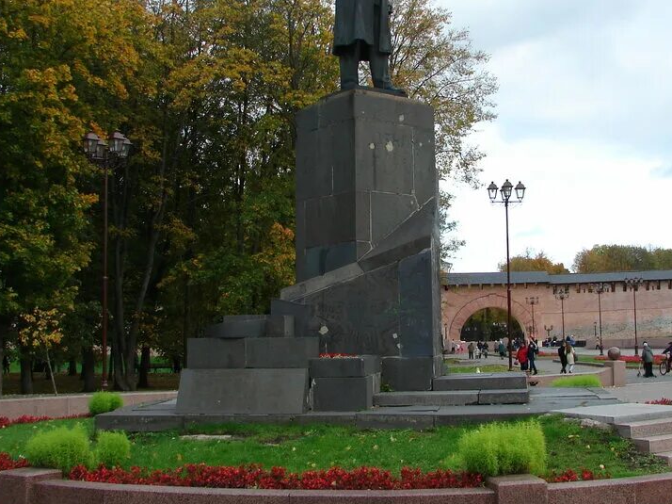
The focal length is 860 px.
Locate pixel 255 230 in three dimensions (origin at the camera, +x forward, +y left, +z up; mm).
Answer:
(27992, 2588, 707)

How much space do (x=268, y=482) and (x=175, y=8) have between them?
24216 millimetres

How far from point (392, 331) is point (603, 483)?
4859 mm

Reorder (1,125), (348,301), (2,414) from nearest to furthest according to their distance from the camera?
(348,301) → (2,414) → (1,125)

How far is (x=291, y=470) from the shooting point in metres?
8.39

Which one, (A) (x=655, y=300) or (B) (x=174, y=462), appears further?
(A) (x=655, y=300)

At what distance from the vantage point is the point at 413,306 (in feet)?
39.1

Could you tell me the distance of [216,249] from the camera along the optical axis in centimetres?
3130

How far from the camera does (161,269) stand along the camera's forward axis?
1344 inches

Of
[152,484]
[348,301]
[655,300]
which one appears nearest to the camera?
[152,484]

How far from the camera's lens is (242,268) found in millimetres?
27615

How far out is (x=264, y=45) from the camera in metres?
30.8

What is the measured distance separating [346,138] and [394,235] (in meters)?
1.69

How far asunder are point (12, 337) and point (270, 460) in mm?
21351

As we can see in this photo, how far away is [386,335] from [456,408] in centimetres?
160

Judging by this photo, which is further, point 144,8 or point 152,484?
point 144,8

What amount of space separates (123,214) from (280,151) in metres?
5.98

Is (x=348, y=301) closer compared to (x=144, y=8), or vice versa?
(x=348, y=301)

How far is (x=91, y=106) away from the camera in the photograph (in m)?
27.0

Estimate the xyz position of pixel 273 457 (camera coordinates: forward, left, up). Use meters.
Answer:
(8.99, 0.64, -2.10)

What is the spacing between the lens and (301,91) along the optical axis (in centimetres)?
2765

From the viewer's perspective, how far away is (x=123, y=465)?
8.74 m

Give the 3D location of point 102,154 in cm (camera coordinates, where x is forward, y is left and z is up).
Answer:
(2008, 538, 226)
